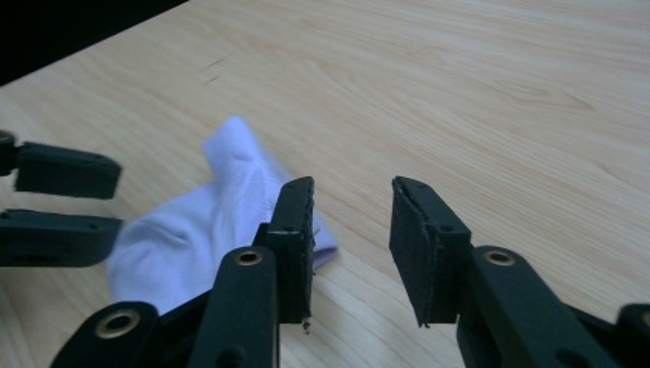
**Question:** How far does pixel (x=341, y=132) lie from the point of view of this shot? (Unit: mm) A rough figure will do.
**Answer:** 217

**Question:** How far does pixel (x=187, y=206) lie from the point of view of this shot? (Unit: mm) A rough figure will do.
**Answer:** 183

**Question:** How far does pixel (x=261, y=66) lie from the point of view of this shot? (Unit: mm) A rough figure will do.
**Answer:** 281

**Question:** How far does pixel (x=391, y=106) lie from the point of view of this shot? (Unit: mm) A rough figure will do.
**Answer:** 229

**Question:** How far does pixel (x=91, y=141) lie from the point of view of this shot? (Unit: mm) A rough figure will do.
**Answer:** 238

